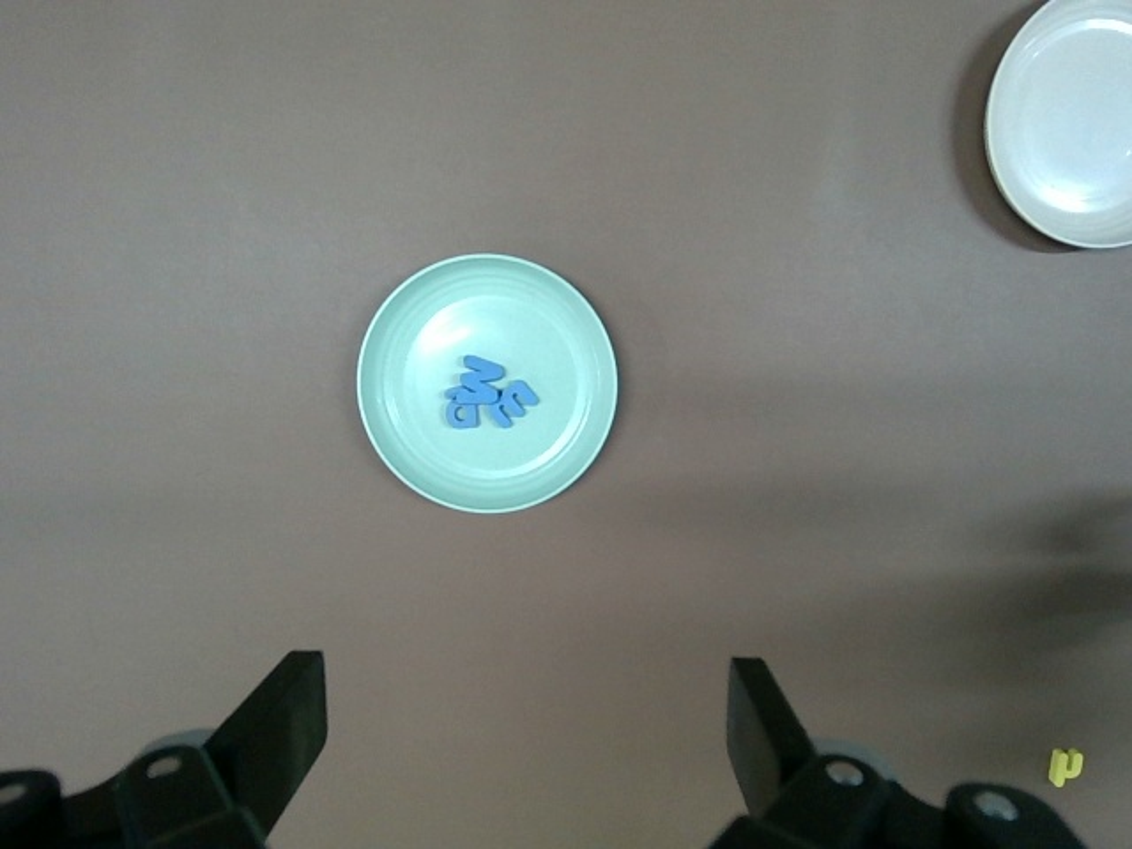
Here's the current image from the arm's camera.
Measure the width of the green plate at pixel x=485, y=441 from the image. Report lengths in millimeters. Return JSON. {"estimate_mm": 199}
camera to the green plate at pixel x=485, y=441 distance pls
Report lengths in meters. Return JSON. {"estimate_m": 0.555}
